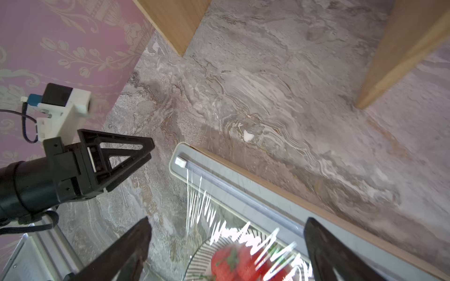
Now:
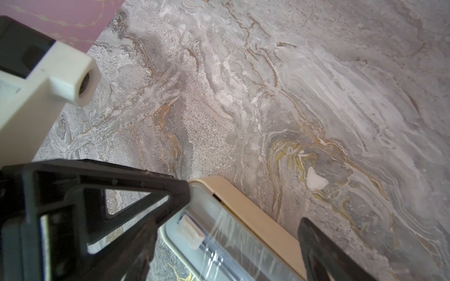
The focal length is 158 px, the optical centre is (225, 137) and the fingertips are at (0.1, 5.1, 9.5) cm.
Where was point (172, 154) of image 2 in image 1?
[173, 143]
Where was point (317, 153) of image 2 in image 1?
[247, 122]
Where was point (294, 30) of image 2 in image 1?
[228, 62]
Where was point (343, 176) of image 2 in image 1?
[260, 130]
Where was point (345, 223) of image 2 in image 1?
[264, 153]
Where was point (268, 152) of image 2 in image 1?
[223, 128]
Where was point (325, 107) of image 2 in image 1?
[248, 98]
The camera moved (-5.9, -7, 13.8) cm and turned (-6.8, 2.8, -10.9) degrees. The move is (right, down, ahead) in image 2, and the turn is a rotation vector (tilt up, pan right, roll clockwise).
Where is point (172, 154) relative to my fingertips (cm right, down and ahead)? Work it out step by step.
Same point in image 1: (173, 143)
Lens distortion: small
Corrected for the turn = (173, 143) rotated by (6.8, -2.8, 10.9) degrees = (166, 113)
Parallax in y = 113 − 154 = -41 px
Pixels from centre = 113 − 137 = -24 px
Depth = (focal length × move down − pixels from centre × move ahead) ÷ parallax = (158 × (-7) − (-24) × 13.8) ÷ (-41) = (-1106 − (-331.2)) ÷ (-41) = -774.8 ÷ (-41) = 18.9 cm
Right of the camera ≈ -6.3 cm
Down from the camera ≈ 1.9 cm
From the fingertips = (right, down, depth) − fingertips = (-6.3, 1.9, 18.9) − (0.1, 5.1, 9.5) = (-6.4, -3.2, 9.4) cm
Between the fingers? no
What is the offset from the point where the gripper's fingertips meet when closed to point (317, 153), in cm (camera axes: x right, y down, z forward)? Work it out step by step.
Same point in image 1: (247, 122)
Lens distortion: small
Corrected for the turn = (247, 122) rotated by (6.8, -2.8, 10.9) degrees = (244, 107)
Parallax in x = 244 − 317 = -73 px
Pixels from centre = 244 − 225 = 19 px
Depth = (focal length × move right − pixels from centre × move ahead) ÷ parallax = (158 × (-5.9) − 19 × 13.8) ÷ (-73) = (-932.2 − 262.2) ÷ (-73) = -1194.4 ÷ (-73) = 16.4 cm
Right of the camera ≈ 9.7 cm
Down from the camera ≈ 1.5 cm
From the fingertips = (right, down, depth) − fingertips = (9.7, 1.5, 16.4) − (0.1, 5.1, 9.5) = (9.6, -3.6, 6.9) cm
Between the fingers? no
